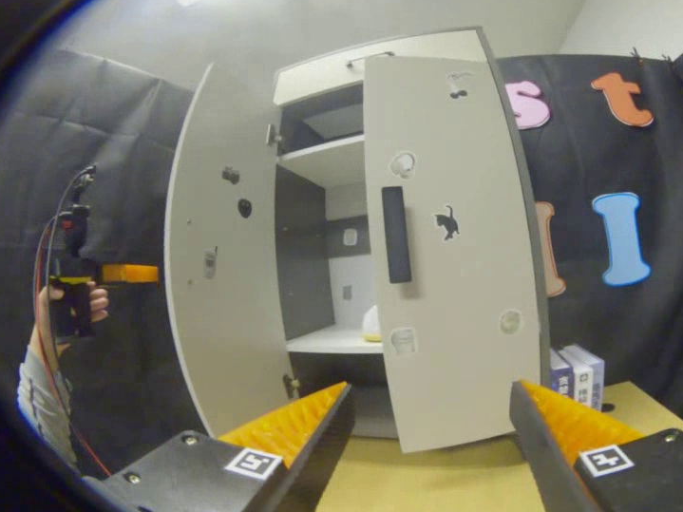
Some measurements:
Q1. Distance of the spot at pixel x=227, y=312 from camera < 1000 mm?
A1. Yes

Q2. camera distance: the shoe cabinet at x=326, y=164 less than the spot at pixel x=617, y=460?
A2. No

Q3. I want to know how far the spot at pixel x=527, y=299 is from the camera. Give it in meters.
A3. 0.394 m.

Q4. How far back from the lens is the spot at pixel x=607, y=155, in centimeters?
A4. Around 61.6 cm.

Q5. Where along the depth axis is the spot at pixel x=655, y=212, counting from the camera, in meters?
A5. The spot at pixel x=655, y=212 sits about 0.533 m away.

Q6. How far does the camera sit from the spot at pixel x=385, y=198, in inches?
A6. It's 16.4 in away.

